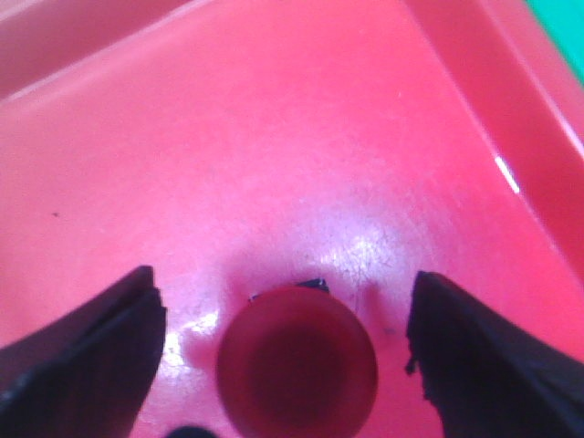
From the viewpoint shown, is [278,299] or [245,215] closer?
[278,299]

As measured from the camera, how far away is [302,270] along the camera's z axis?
18.6 centimetres

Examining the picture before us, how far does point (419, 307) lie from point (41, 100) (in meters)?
0.178

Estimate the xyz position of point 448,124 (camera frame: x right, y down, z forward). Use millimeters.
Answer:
(67, -32, 193)

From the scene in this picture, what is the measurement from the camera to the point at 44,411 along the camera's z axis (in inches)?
2.59

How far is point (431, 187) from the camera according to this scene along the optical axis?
0.620 feet

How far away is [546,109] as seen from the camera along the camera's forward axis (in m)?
0.161

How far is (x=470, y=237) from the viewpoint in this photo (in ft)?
0.609

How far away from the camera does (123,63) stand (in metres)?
0.197

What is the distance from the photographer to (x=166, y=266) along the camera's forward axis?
187mm

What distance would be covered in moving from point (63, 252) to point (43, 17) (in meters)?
0.094

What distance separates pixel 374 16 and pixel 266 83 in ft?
0.186

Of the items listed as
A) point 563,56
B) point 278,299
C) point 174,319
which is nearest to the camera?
point 278,299

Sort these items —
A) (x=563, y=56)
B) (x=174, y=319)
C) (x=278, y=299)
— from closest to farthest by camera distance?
(x=278, y=299) → (x=563, y=56) → (x=174, y=319)

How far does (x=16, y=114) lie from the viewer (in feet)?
0.638

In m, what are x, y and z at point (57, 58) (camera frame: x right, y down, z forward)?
(-0.101, -0.060, 0.193)

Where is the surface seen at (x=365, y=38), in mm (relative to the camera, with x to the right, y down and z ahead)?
(32, -70, 197)

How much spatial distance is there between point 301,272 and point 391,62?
9.9 cm

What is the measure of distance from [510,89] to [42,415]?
0.175 metres

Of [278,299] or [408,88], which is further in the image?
[408,88]

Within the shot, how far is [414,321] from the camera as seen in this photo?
0.113 m

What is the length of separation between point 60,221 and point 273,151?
93 millimetres

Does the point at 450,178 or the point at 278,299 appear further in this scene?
the point at 450,178
